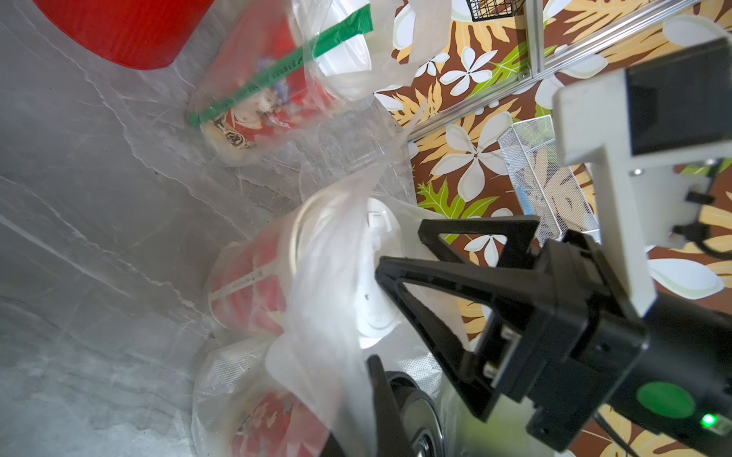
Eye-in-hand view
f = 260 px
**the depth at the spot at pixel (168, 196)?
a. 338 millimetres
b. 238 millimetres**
b.

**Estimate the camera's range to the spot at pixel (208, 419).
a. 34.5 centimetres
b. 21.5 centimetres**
b.

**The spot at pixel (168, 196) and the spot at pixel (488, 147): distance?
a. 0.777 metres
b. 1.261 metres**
a.

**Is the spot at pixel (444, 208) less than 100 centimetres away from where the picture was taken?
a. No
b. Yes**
b.

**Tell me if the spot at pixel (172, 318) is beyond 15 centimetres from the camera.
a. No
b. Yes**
b.

